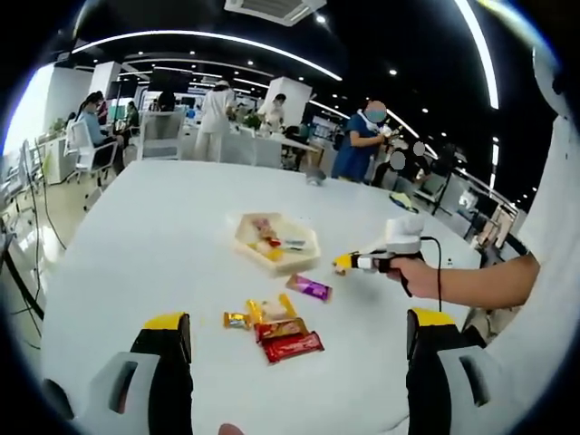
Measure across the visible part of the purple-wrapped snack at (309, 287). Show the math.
True size ≈ 8.6 cm
Edge pixels: (289, 280), (330, 295)
Apparent size = √((330 - 289)² + (295 - 280)²) = 44 px
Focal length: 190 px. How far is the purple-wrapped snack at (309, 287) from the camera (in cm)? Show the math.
Distance = focal length · true size / apparent size = 190 · 8.6 / 44 = 37.1 cm
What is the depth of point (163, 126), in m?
1.31
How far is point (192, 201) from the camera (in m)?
0.53
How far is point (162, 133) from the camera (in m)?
1.35
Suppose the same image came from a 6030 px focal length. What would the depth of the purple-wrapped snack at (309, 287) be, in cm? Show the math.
Distance = focal length · true size / apparent size = 6030 · 8.6 / 44 = 1178.6 cm
